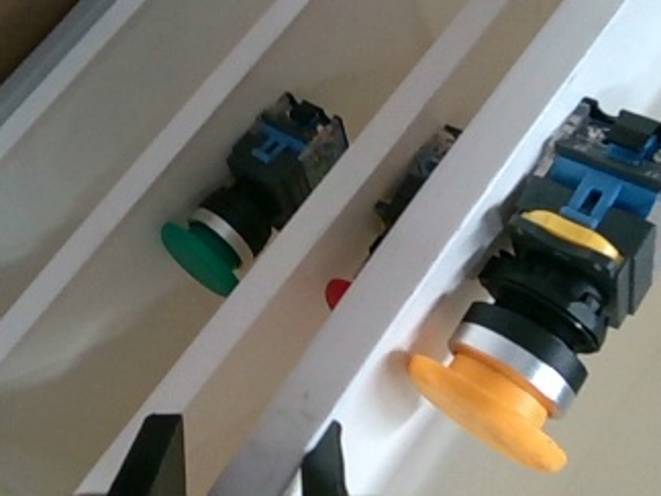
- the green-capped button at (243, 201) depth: 0.295 metres
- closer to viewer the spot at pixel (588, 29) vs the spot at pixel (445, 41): the spot at pixel (588, 29)
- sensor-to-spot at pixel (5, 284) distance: 0.330 metres
